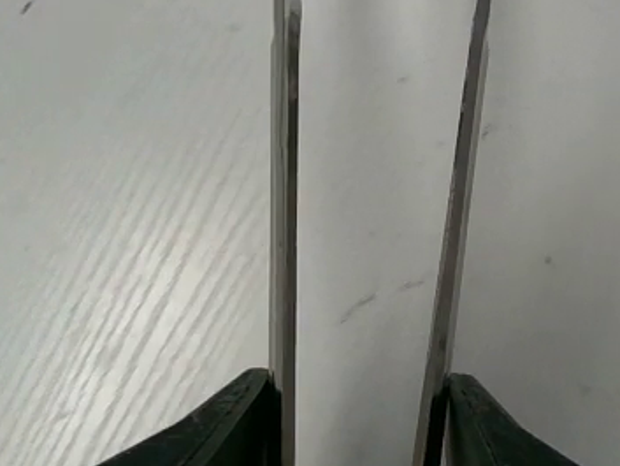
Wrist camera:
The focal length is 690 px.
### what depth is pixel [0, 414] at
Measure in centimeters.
24.4 centimeters

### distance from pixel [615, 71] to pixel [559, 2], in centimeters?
3.5 centimeters

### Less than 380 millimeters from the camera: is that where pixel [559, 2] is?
yes

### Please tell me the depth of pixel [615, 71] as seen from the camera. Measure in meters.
0.269 meters

